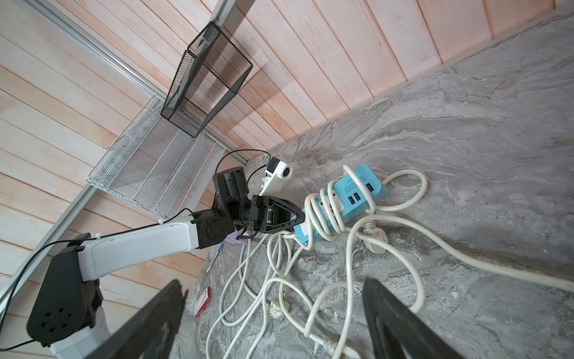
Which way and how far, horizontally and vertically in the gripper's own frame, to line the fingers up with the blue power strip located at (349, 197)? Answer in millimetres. 115mm to the right; 79mm down.
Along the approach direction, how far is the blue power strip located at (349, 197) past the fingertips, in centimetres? 20.7cm.
